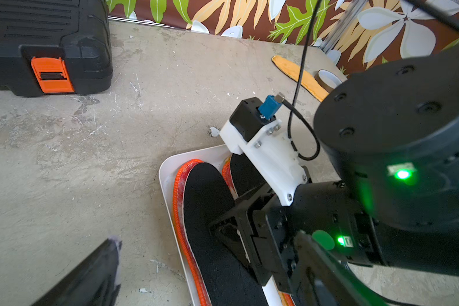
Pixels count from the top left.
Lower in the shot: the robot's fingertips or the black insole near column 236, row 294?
the black insole near column 236, row 294
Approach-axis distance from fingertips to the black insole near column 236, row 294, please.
5.5 centimeters
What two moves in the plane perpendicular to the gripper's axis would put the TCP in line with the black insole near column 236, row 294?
right 2.6 centimeters, down 14.9 centimeters
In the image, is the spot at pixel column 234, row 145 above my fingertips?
yes
